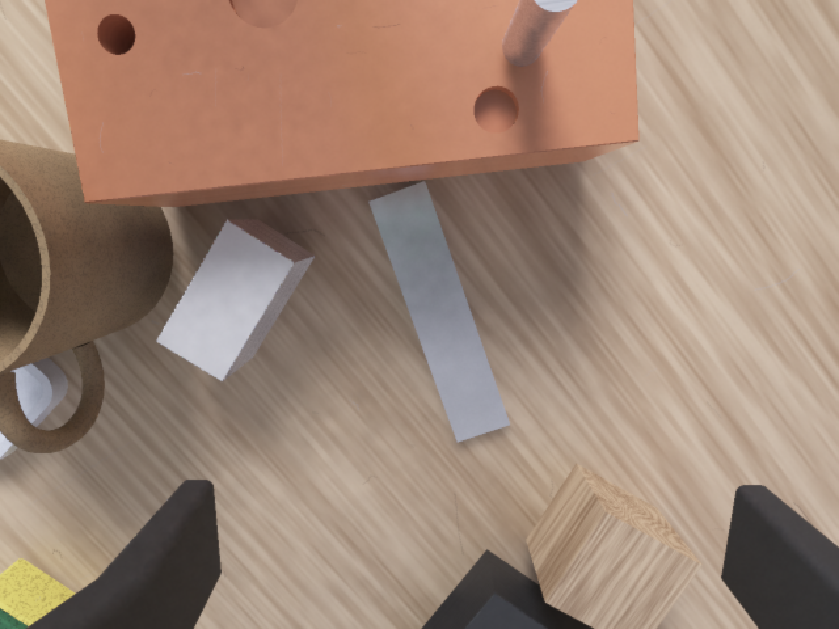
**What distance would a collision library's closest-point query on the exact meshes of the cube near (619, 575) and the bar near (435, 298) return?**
5 centimeters

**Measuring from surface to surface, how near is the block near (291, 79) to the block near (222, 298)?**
1 centimeter

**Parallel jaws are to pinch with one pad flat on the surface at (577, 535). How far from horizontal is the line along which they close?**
0 deg

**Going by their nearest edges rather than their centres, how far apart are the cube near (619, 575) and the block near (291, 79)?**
16 centimeters

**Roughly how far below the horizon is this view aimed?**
80 deg

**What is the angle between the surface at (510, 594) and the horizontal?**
89 deg

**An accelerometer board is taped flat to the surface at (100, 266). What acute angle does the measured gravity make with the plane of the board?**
0 deg

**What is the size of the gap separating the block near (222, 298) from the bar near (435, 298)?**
4 centimeters

